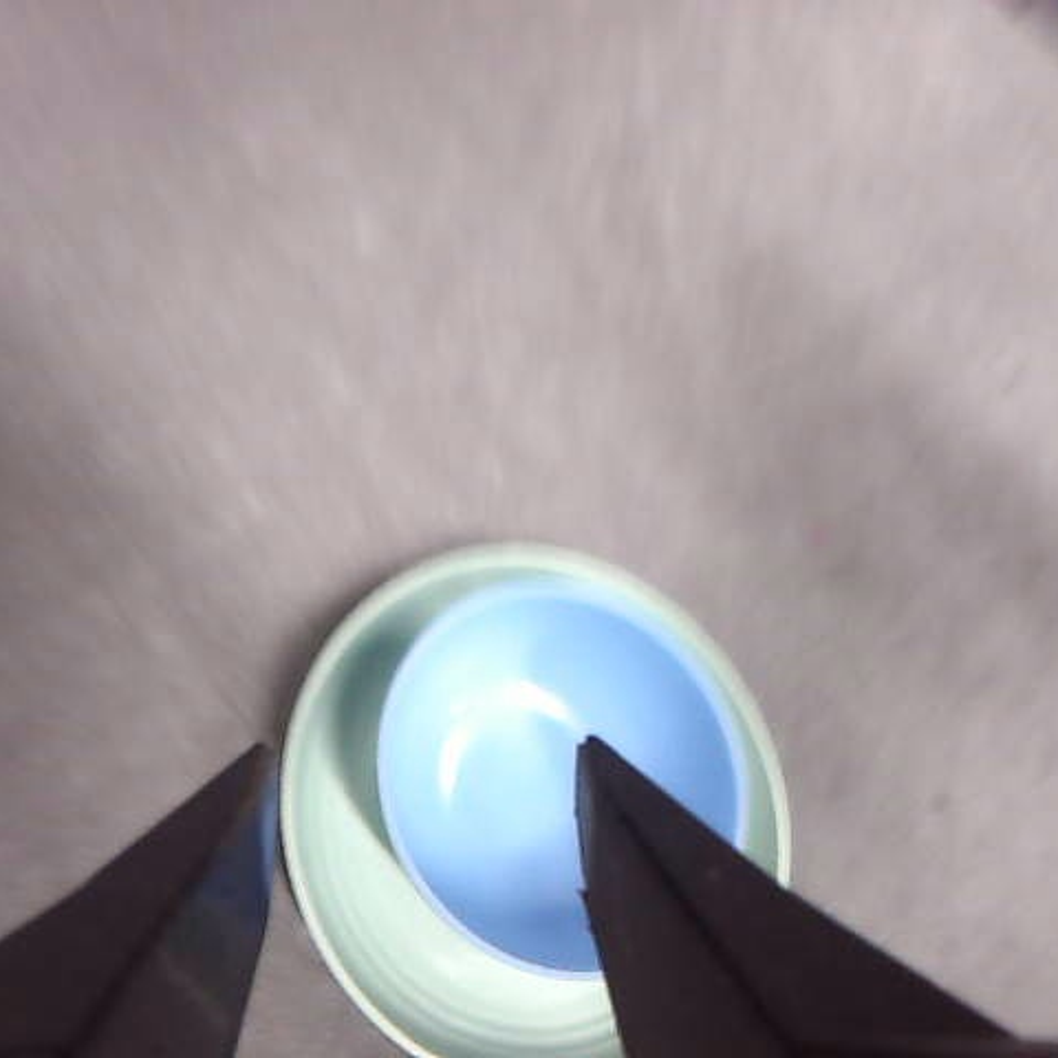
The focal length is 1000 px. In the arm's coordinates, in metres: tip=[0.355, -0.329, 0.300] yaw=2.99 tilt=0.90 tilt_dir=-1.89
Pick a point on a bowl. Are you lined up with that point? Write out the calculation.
Bowl: pixel (558, 761)
Going straight down, the gripper lands at: (276, 998)
Error right in the image ≈ 0.109 m
Error up in the image ≈ 0.089 m
Image right, in the arm's axes = (cos(yaw), sin(yaw)) = (cos(2.99), sin(2.99)) = (-0.989, 0.151)
Image up, in the arm's axes = (-sin(yaw), cos(yaw)) = (-0.151, -0.989)
Move = error right × image right + error up × image up = 0.109 × (-0.989, 0.151) + 0.089 × (-0.151, -0.989) = (-0.121, -0.072) m
Goal = tip + move = (0.355, -0.329) + (-0.121, -0.072) = (0.234, -0.401) m
Length of the move = √((-0.121)² + (-0.072)²) = 0.141 m
Lined up (within 0.02 m)? 0.141 ≥ 0.02, so no
